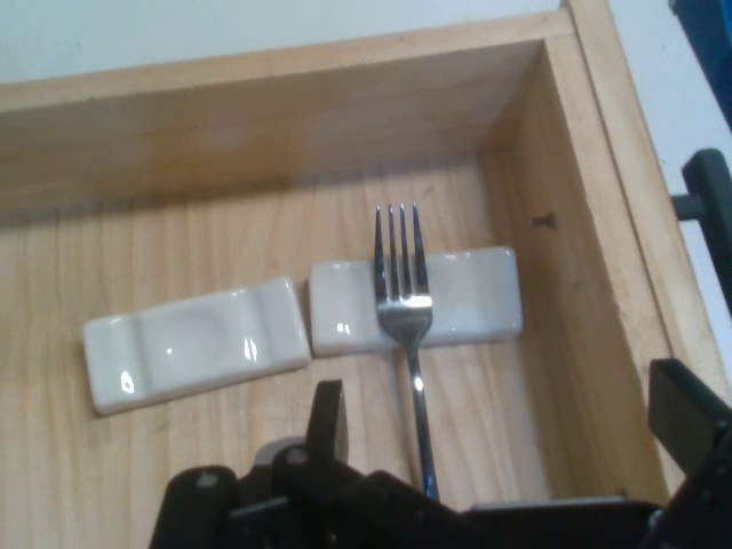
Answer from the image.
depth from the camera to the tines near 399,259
About 13.4 in
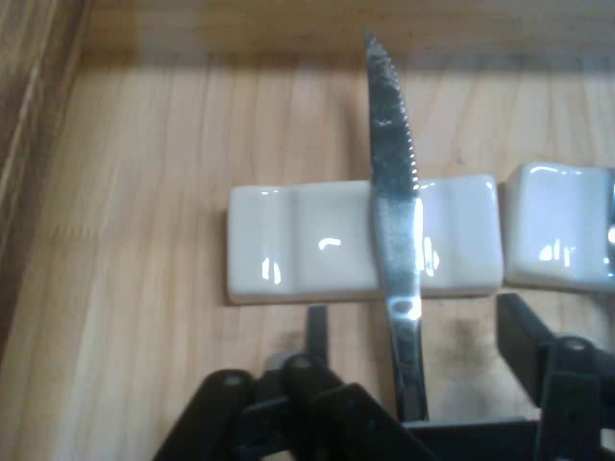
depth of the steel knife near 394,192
About 8.6 in
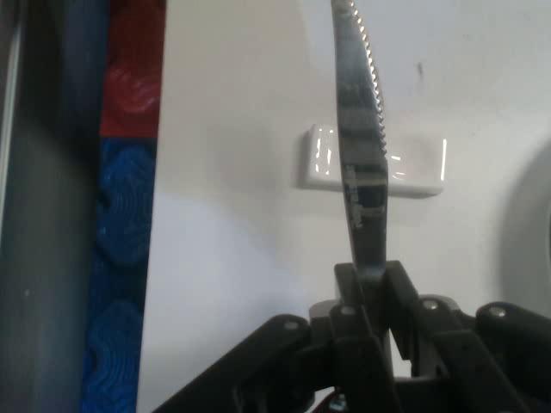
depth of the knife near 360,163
About 6.1 in
